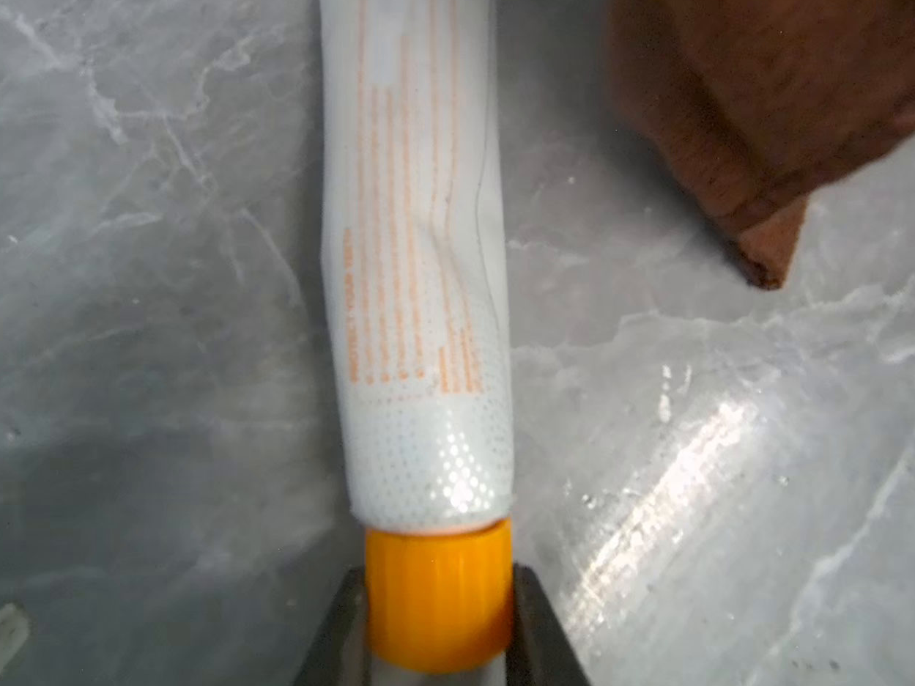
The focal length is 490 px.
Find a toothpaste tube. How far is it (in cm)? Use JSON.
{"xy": [416, 215], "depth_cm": 10.3}
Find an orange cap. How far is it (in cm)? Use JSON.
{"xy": [437, 603], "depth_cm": 8.4}
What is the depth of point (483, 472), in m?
0.091
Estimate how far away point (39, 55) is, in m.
0.124
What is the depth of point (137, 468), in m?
0.106
